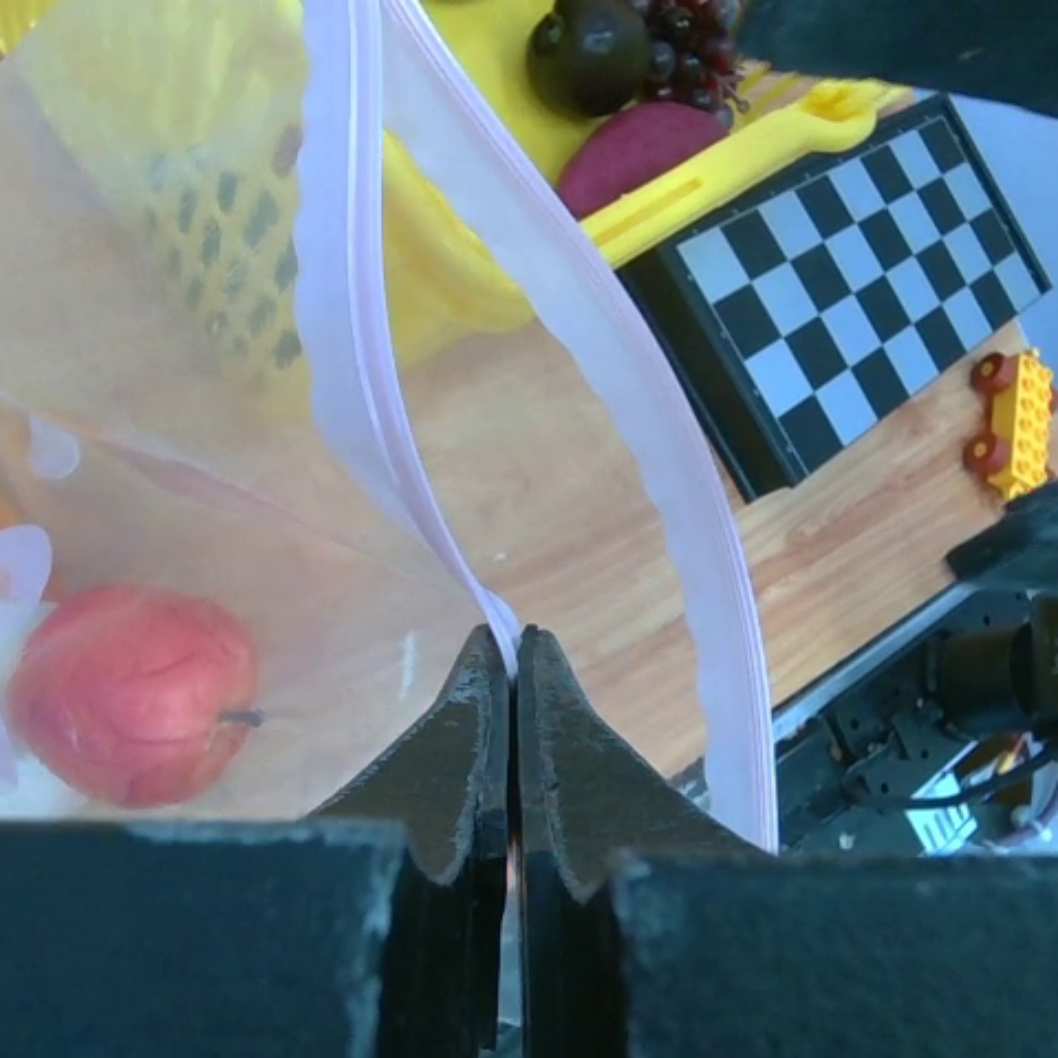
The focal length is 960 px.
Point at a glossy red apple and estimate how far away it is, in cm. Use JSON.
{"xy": [135, 695], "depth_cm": 25.9}
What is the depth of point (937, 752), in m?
0.558
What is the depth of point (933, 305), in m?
0.596
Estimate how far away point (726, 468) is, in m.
0.536
